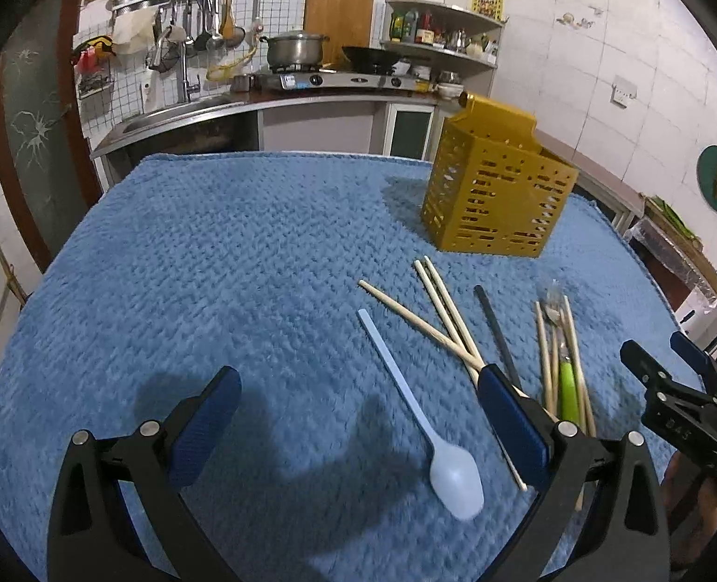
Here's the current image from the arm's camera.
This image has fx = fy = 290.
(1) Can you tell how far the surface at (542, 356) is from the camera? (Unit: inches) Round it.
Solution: Around 8 inches.
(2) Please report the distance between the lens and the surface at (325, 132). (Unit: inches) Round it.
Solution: Maybe 43 inches.
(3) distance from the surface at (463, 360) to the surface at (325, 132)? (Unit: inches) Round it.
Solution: It comes to 46 inches.
